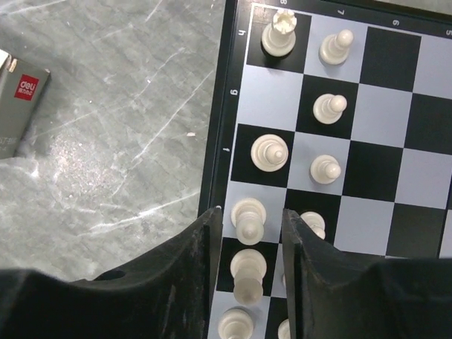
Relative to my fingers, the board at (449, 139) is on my right.
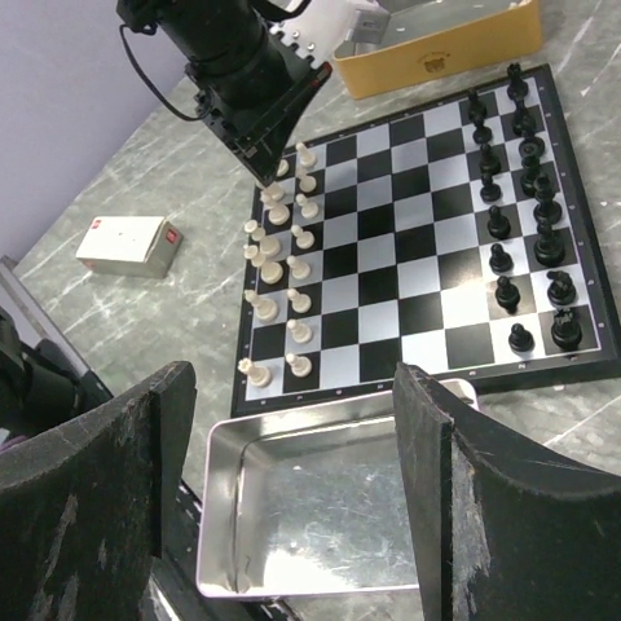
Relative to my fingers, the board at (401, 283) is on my right.
